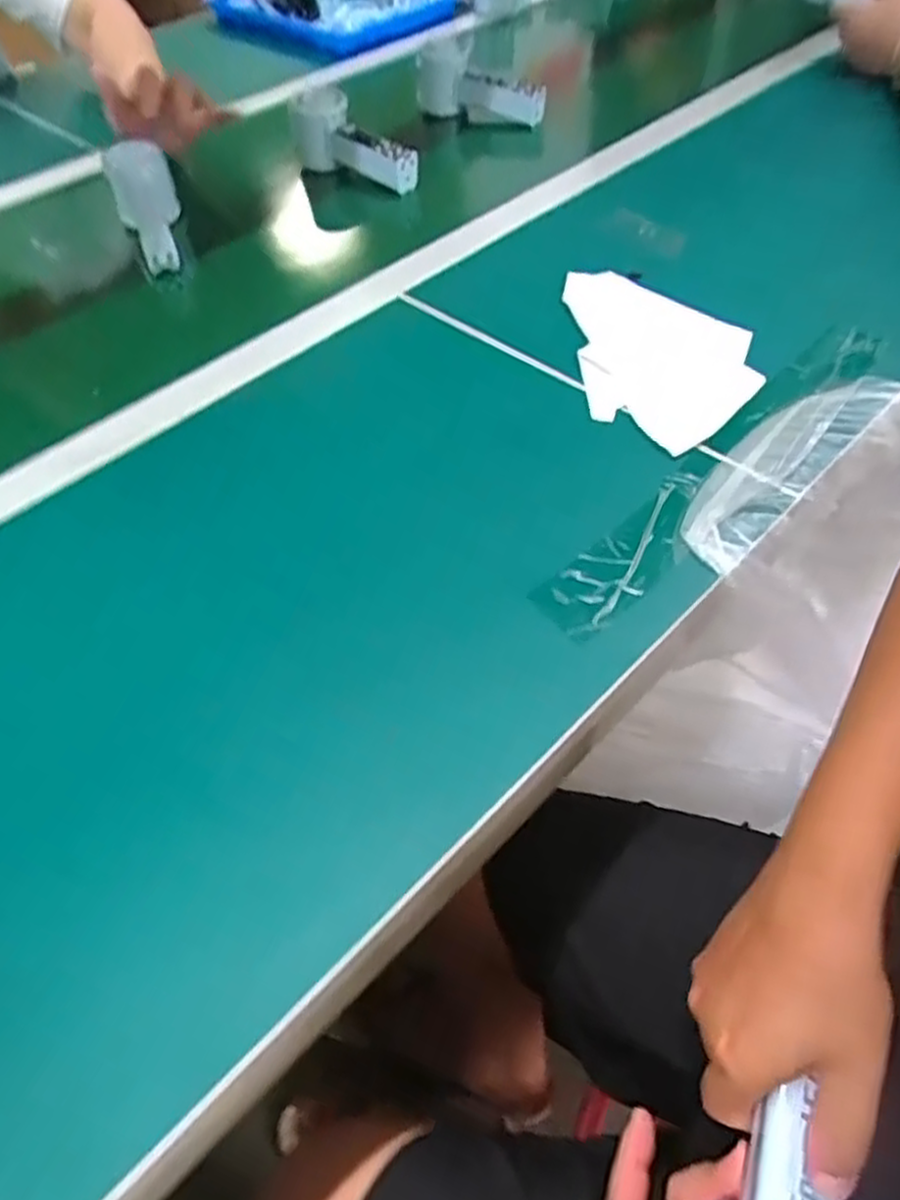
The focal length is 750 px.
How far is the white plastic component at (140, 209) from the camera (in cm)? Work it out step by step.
Opposite edges: (126, 139), (172, 274)
Real span ≈ 12.9 cm
Span in pixels = √((172 − 126)² + (274 − 139)²) = 143 px
Depth = focal length × real span / span in pixels = 750 × 12.9 / 143 = 67.7 cm
